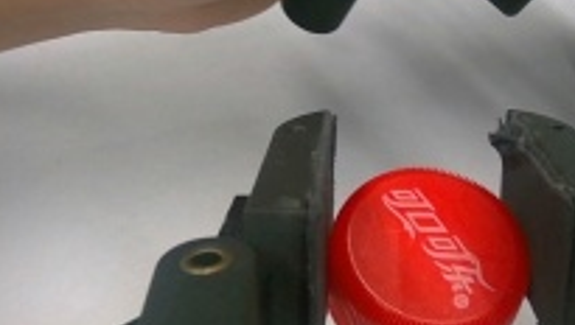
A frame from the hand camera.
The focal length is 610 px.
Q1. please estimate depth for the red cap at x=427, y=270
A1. 0.084 m

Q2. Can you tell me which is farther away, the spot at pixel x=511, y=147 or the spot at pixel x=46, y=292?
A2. the spot at pixel x=46, y=292

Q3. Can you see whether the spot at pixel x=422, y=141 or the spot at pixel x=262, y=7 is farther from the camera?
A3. the spot at pixel x=422, y=141

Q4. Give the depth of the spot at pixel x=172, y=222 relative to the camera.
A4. 0.215 m

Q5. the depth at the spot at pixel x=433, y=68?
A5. 0.231 m

